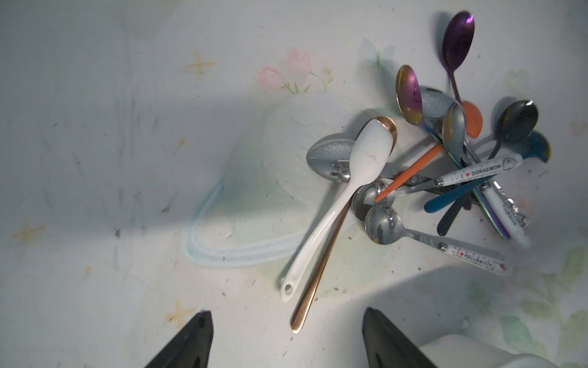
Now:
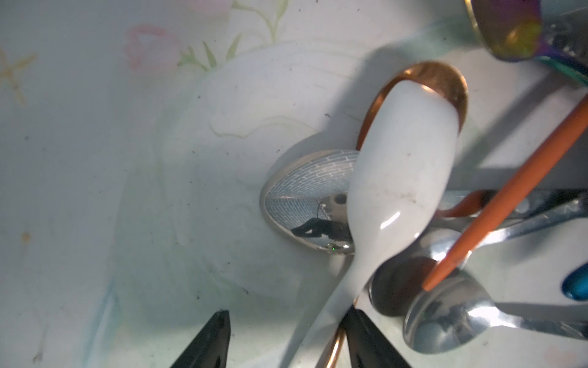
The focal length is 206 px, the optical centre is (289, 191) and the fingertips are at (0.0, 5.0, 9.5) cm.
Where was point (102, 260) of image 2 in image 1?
[220, 165]
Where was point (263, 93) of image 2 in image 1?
[316, 110]
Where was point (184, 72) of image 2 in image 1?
[283, 91]
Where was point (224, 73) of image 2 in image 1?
[301, 97]
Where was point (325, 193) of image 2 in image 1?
[334, 159]
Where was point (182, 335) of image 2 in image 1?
[253, 213]
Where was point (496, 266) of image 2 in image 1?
[405, 210]
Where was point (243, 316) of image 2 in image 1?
[288, 210]
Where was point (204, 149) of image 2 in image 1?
[285, 126]
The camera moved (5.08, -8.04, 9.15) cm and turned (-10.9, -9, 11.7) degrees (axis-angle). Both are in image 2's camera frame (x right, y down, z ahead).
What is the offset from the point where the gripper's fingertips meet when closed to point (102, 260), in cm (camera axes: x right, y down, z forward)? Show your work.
Same point in image 1: (220, 165)
Lens distortion: small
Without the rotation = (220, 165) rotated by (10.9, 9, -11.7) degrees = (245, 137)
Parallax in x = 245 - 102 = 143 px
Pixels from centre = 245 - 289 = -44 px
Depth = (focal length * move right - pixels from centre * move ahead) / parallax = (206 * 5.08 - (-44) * 9.15) / 143 = (1046.48 - (-402.6)) / 143 = 1449.08 / 143 = 10.1 cm
Right of the camera ~ -9.2 cm
Down from the camera ~ 3.2 cm
From the fingertips = (right, down, depth) - fingertips = (-9.2, 3.2, 10.1) - (0.0, 5.0, 9.5) = (-9.2, -1.8, 0.6) cm
Between the fingers? no
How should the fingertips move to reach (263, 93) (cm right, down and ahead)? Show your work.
Same point in image 1: (316, 110)
Lens distortion: small
Without the rotation = (316, 110) rotated by (10.9, 9, -11.7) degrees = (330, 49)
Parallax in x = 330 - 263 = 67 px
Pixels from centre = 330 - 289 = 41 px
Depth = (focal length * move right - pixels from centre * move ahead) / parallax = (206 * 5.08 - 41 * 9.15) / 67 = (1046.48 - 375.15) / 67 = 671.33 / 67 = 10.0 cm
Right of the camera ~ -1.3 cm
Down from the camera ~ -4.5 cm
From the fingertips = (right, down, depth) - fingertips = (-1.3, -4.5, 10.0) - (0.0, 5.0, 9.5) = (-1.3, -9.5, 0.5) cm
Between the fingers? no
